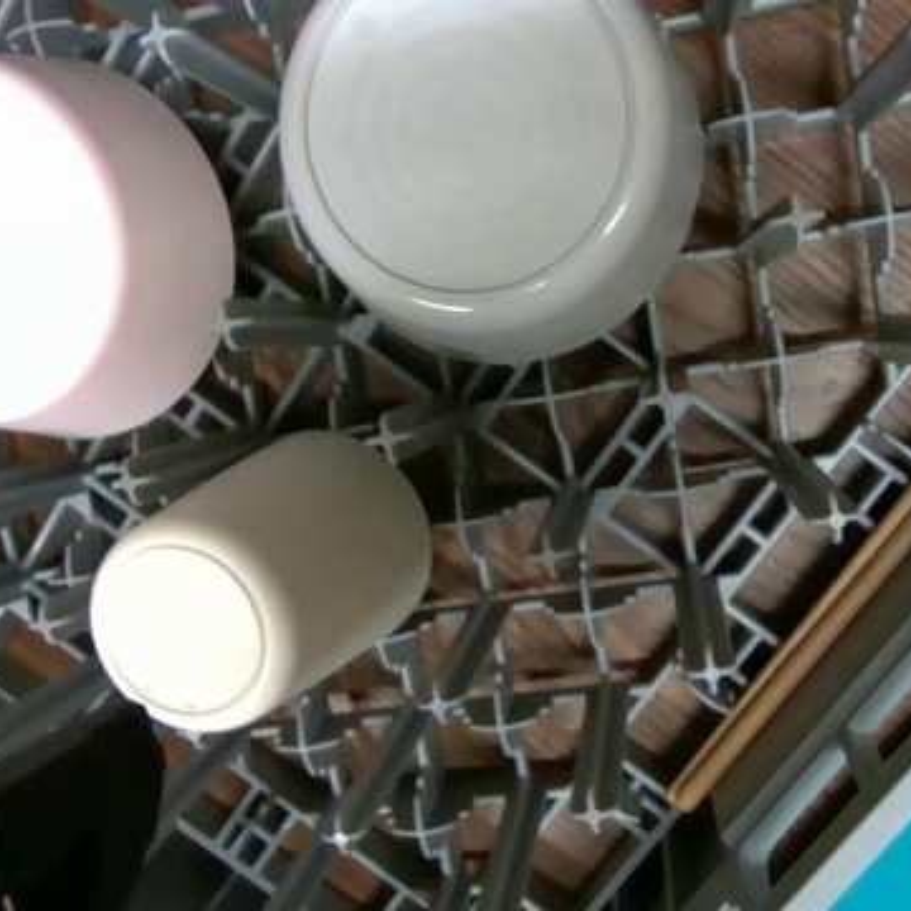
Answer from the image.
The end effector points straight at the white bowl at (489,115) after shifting 1.6 cm left and 5.9 cm up.
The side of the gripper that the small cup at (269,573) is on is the left.
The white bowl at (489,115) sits 19.8 cm from the camera.
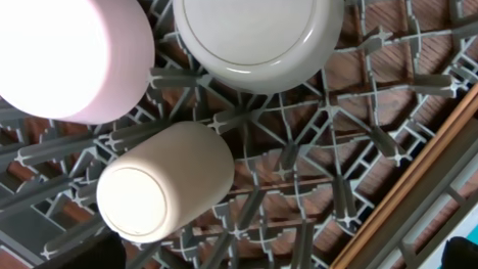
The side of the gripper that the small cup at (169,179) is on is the left.
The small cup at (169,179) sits 20.2 cm from the camera.
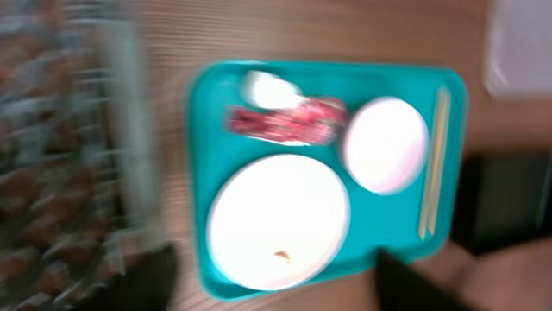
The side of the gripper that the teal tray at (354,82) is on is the right.
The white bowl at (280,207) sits 36.6 cm from the camera.
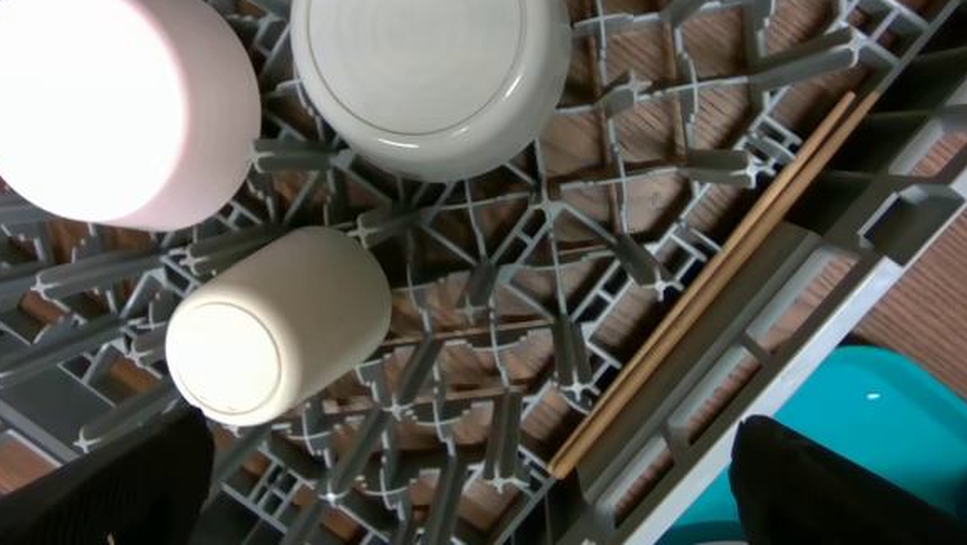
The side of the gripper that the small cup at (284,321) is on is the left.
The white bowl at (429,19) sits 19.8 cm from the camera.
